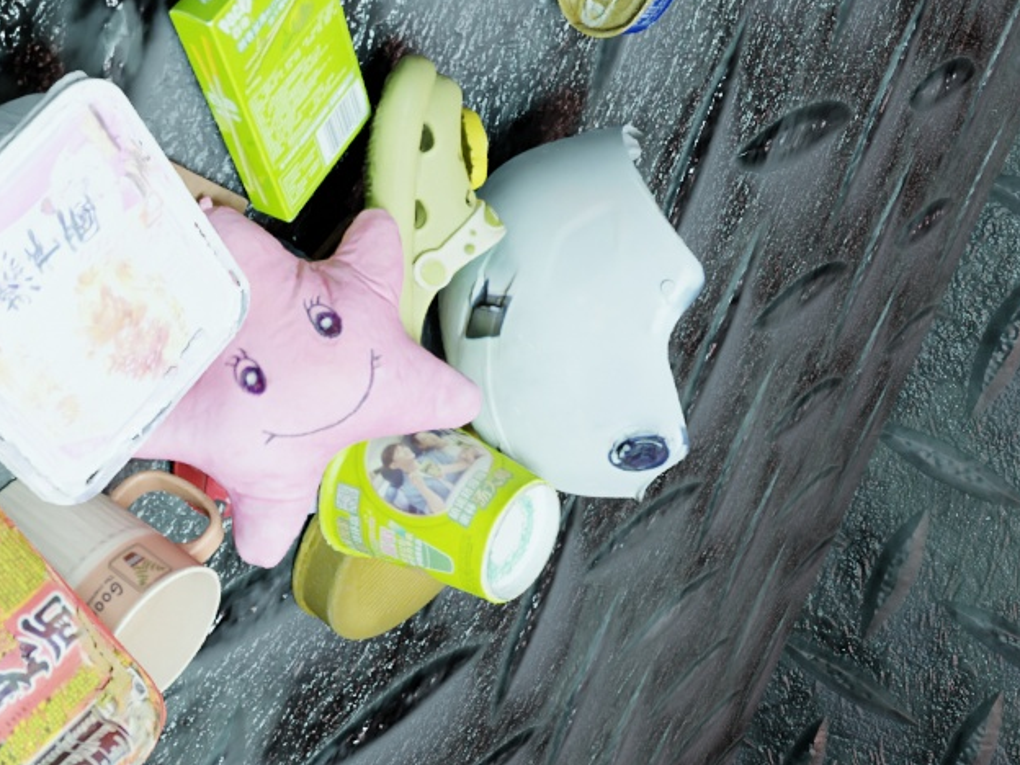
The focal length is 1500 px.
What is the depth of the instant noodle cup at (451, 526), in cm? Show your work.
Edge pixels: (327, 468), (555, 541)
True size ≈ 15.1 cm
Size in pixels = √((555 − 327)² + (541 − 468)²) = 239 px
Distance from the camera = focal length × true size / size in pixels = 1500 × 15.1 / 239 = 94.8 cm
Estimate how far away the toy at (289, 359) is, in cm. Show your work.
Edge pixels: (252, 221), (254, 566)
True size ≈ 17.6 cm
Size in pixels = √((254 − 252)² + (566 − 221)²) = 345 px
Distance from the camera = focal length × true size / size in pixels = 1500 × 17.6 / 345 = 76.5 cm
